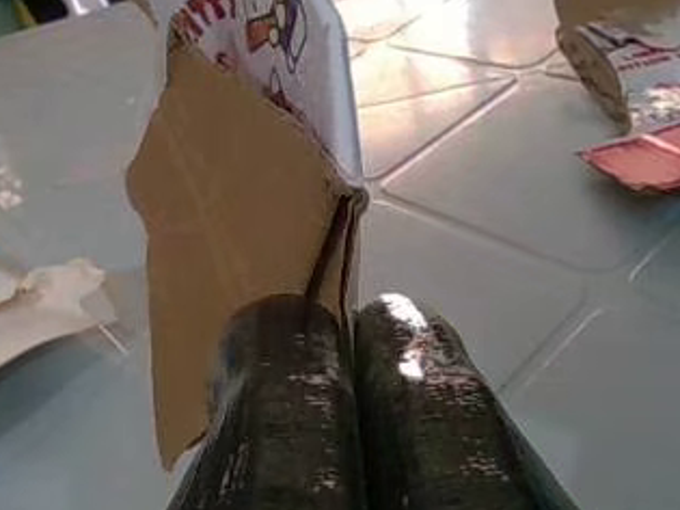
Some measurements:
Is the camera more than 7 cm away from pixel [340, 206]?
Yes.
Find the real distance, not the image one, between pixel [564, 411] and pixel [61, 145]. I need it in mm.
366 mm.
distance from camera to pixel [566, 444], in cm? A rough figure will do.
21 cm.
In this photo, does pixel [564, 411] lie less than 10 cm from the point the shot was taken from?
No.
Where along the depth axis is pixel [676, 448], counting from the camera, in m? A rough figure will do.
0.20 m.
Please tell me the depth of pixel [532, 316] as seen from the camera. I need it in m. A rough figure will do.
0.25 m.
